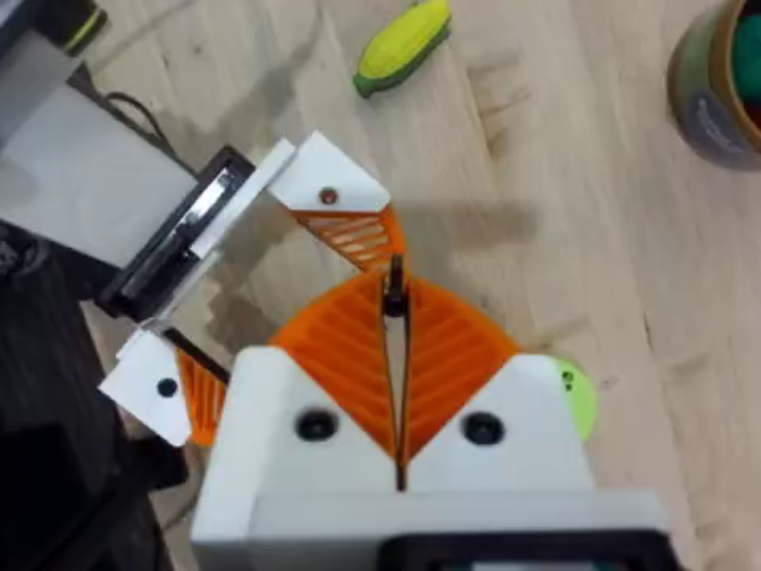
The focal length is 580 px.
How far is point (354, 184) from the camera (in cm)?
29.8
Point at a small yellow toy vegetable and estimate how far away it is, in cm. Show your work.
Location: (416, 32)
Edge pixels: (385, 27), (418, 64)
Size in pixels = √((418 - 385)² + (64 - 27)²) = 50 px
Real size ≈ 3.6 cm
Distance from the camera = focal length × real size / size in pixels = 580 × 3.6 / 50 = 41.8 cm
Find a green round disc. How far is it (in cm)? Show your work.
Location: (582, 397)
Edge pixels: (573, 364), (590, 434)
Size in pixels = √((590 - 573)² + (434 - 364)²) = 72 px
Real size ≈ 6.0 cm
Distance from the camera = focal length × real size / size in pixels = 580 × 6.0 / 72 = 48.3 cm
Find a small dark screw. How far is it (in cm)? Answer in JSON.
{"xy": [482, 425], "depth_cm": 14.3}
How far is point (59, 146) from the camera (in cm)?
21.4
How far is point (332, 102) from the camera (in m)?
0.462
